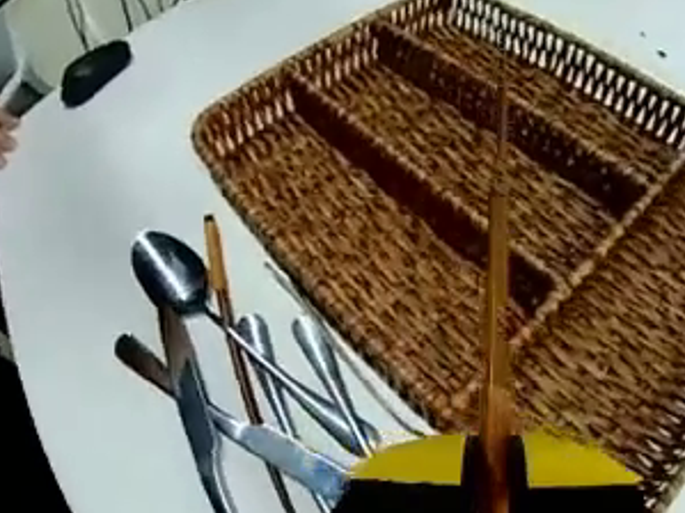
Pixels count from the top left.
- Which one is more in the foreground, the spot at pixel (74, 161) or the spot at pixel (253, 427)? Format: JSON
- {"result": "spot at pixel (253, 427)"}
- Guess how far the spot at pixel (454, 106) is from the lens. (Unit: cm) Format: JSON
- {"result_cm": 33.7}
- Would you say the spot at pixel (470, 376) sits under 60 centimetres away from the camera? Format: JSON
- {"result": true}
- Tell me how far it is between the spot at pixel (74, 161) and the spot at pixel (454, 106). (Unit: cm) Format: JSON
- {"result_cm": 36.5}
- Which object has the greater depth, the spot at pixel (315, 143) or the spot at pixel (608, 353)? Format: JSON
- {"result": "spot at pixel (315, 143)"}
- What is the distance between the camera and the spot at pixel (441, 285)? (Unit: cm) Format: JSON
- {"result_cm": 27.1}
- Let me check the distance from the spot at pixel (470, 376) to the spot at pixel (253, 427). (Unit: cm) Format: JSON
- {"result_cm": 12.2}
